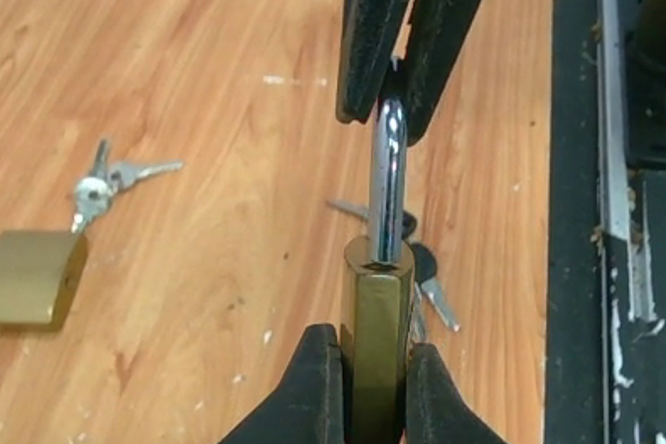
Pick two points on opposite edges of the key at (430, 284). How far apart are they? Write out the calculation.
True span ≈ 4.7 cm
Endpoints: (416, 244), (445, 325)
Span in the image = sqrt((445 - 416)^2 + (325 - 244)^2) = 86 px
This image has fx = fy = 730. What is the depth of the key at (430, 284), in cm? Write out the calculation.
Depth = focal length * true span / span in the image = 730 * 4.7 / 86 = 39.9 cm
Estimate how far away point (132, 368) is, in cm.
35.3
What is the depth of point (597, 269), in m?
0.390
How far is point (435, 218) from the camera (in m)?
0.406
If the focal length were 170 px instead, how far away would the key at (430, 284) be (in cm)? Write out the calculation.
Depth = focal length * true span / span in the image = 170 * 4.7 / 86 = 9.3 cm
